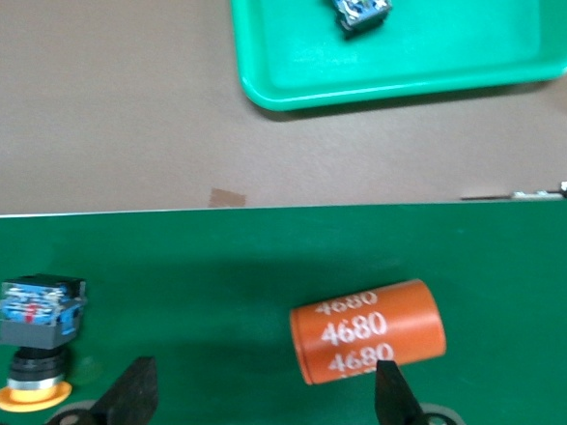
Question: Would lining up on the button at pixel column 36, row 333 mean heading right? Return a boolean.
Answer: false

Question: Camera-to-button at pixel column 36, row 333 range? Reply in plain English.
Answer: Estimated at 22.2 centimetres.

